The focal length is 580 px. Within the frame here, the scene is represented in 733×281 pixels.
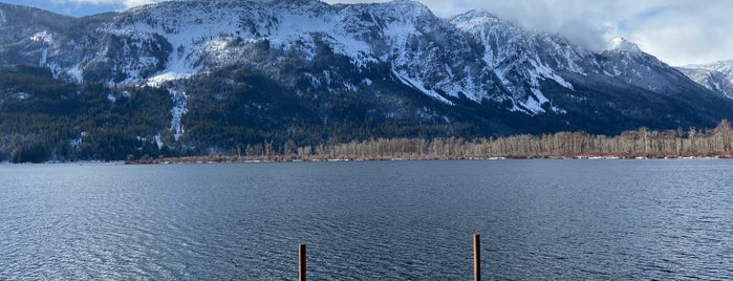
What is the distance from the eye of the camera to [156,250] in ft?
219

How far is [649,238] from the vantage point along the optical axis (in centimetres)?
6744

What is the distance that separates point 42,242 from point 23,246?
114 inches

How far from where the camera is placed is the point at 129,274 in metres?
55.7

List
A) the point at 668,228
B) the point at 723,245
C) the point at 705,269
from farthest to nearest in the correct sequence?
the point at 668,228 > the point at 723,245 > the point at 705,269

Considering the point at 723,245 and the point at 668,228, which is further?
the point at 668,228

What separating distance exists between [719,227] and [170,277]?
6644 centimetres

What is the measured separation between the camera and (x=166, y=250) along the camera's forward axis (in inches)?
2630

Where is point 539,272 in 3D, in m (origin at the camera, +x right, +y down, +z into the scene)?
(15.71, 11.95, 52.81)

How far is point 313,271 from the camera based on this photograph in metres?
55.2

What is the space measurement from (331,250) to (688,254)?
36.8 metres

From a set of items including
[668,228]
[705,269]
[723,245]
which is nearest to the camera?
[705,269]

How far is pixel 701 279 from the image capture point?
49250 millimetres

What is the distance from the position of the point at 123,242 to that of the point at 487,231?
150ft

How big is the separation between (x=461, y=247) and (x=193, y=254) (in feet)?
97.1

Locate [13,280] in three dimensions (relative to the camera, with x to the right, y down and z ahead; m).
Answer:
(-32.43, 12.85, 53.38)

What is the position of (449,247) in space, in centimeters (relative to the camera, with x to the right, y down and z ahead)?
(911, 1181, 6394)

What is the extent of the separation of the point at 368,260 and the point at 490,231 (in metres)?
21.8

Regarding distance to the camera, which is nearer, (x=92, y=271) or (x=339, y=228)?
(x=92, y=271)

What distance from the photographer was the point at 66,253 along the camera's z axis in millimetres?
66062

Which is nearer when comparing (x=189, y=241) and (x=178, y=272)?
(x=178, y=272)

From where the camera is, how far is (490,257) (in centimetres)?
5903

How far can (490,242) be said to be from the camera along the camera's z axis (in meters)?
66.5
